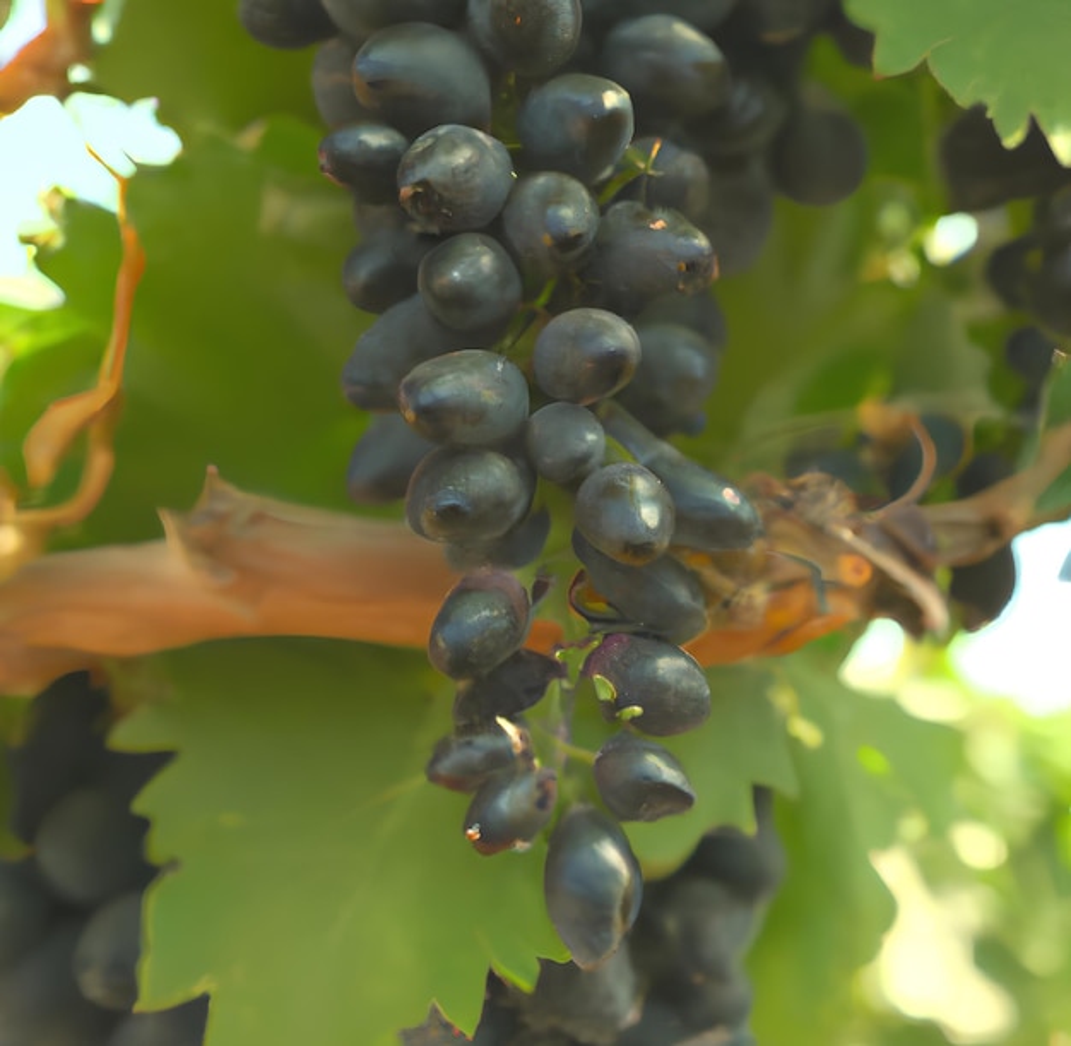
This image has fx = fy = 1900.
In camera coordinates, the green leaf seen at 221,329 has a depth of thirteen inches.
